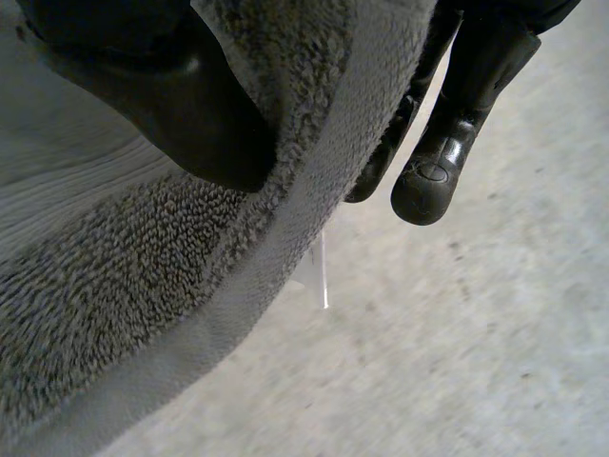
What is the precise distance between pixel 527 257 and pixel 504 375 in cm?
18.5

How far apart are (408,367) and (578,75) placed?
0.56 meters

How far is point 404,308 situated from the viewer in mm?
538

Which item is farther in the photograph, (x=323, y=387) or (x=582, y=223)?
(x=582, y=223)

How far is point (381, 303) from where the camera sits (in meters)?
0.53

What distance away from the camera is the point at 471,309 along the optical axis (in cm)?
55.9

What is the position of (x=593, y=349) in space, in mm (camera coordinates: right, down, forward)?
(468, 200, 595)

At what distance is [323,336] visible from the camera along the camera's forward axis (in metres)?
0.51

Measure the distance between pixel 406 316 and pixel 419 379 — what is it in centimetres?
9.1

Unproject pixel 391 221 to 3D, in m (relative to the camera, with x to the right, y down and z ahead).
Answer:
(0.131, -0.006, 0.542)

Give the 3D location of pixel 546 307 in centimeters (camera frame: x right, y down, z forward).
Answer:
(38.7, 12.9, 58.5)

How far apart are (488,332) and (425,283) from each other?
0.420 feet

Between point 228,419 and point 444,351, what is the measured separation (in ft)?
1.04

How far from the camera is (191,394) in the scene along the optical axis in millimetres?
472

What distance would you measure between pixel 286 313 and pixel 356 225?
0.16 metres

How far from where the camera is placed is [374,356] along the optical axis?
523mm

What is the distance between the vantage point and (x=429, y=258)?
551 mm

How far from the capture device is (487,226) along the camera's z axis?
0.57 metres

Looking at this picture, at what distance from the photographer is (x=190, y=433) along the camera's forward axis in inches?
18.32
